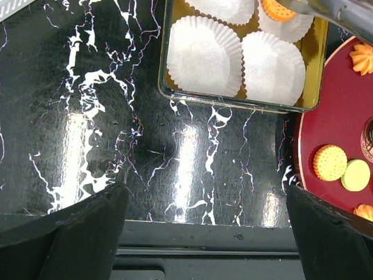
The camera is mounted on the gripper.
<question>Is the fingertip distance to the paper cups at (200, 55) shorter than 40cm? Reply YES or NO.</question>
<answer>YES.</answer>
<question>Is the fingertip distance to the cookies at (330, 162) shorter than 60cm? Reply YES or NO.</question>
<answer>YES.</answer>
